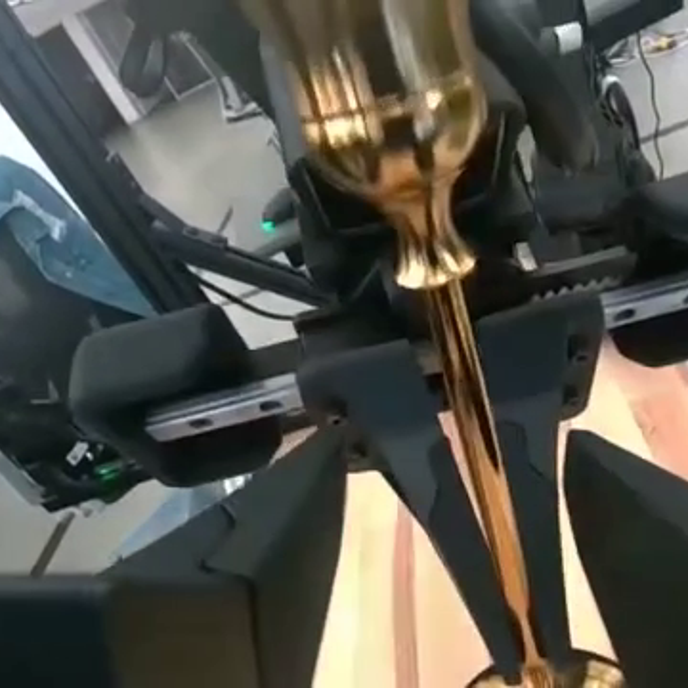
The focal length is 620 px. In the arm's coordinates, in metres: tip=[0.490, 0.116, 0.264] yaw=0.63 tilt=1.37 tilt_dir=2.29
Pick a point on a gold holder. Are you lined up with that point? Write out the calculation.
Gold holder: at (390, 98)
Going straight down, the gripper lands at: (544, 612)
Error right in the picture: about 0.011 m (measured in the arm's xy plane; from this camera angle, the point appears left of the landing spot)
Error up in the picture: about 0.015 m
Picture right, in the arm's axes = (cos(yaw), sin(yaw)) = (cos(0.63), sin(0.63)) = (0.808, 0.589)
Picture up, in the arm's axes = (-sin(yaw), cos(yaw)) = (-0.589, 0.808)
Move = error right * picture right + error up * picture up = 0.011 * (0.808, 0.589) + 0.015 * (-0.589, 0.808) = (0.000, 0.019) m
New position = tip + move = (0.490, 0.116) + (0.000, 0.019) = (0.490, 0.135) m
Length of the move = sqrt(0.000^2 + 0.019^2) = 0.019 m
Lined up (within 0.02 m)? 0.019 < 0.02, so yes
